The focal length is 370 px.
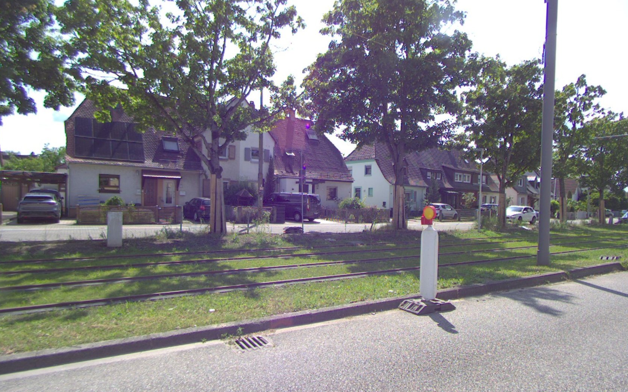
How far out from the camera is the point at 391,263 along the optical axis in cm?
956

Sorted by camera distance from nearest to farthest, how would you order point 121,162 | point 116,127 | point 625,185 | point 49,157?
point 121,162 < point 116,127 < point 625,185 < point 49,157

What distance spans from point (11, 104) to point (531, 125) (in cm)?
2855

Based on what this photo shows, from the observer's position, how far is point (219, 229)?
14.7 metres

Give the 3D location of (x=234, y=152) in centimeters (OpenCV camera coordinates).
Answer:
(-632, -333, 2935)

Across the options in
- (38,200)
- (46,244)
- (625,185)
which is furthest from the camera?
(625,185)

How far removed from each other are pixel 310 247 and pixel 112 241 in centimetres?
611

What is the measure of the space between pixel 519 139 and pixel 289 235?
19.4m

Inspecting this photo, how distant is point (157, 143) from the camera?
2726 centimetres

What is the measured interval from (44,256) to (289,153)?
26088 millimetres

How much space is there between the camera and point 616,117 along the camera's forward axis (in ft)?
114

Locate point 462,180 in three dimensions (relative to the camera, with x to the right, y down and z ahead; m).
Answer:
(19.25, -1.83, 48.83)

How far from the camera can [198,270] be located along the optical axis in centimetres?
777

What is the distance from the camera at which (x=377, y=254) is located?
11269mm

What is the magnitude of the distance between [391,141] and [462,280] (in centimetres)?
1426

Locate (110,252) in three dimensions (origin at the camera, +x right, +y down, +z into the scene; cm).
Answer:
(-558, 149, 988)

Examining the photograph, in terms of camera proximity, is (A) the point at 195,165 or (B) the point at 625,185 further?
(B) the point at 625,185

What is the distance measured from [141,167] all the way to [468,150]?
24.3 metres

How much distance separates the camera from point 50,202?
1843 centimetres

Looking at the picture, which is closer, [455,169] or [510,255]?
[510,255]

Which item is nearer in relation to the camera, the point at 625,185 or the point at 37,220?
the point at 37,220

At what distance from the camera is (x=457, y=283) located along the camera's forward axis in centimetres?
664

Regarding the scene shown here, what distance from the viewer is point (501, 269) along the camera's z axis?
8.34 m
